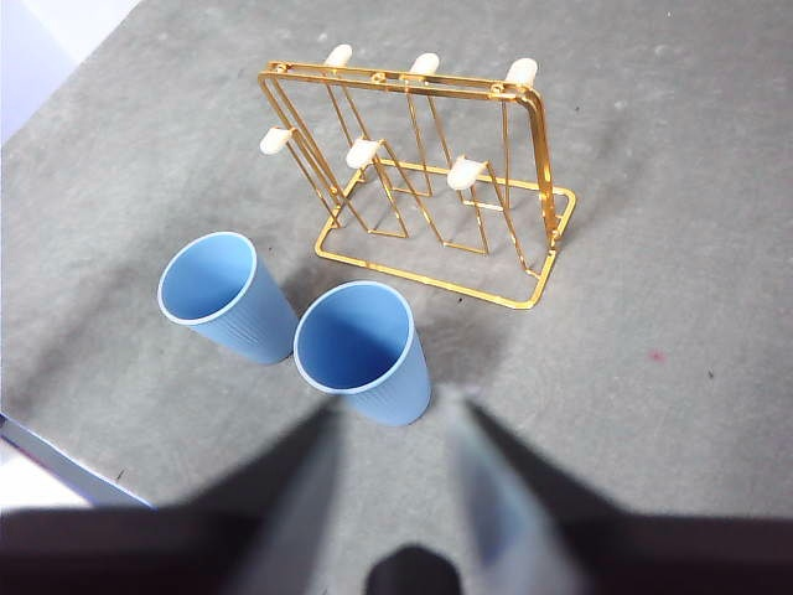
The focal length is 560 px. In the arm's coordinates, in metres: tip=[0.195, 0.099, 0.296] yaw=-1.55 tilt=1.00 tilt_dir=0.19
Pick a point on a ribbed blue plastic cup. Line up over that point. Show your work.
Ribbed blue plastic cup: at (359, 352)
Where the gripper would land: (511, 583)
Offset right in the image ≈ -0.096 m
Offset up in the image ≈ 0.154 m
Image right, in the arm's axes = (cos(yaw), sin(yaw)) = (cos(-1.55), sin(-1.55)) = (0.021, -1.000)
Image up, in the arm's axes = (-sin(yaw), cos(yaw)) = (1.000, 0.021)
Move = offset right × image right + offset up × image up = -0.096 × (0.021, -1.000) + 0.154 × (1.000, 0.021) = (0.152, 0.099) m
Target = tip + move = (0.195, 0.099) + (0.152, 0.099) = (0.347, 0.198) m
Length of the move = √(0.152² + 0.099²) = 0.181 m
Already lined up (within 0.02 m)? 0.181 ≥ 0.02, so no
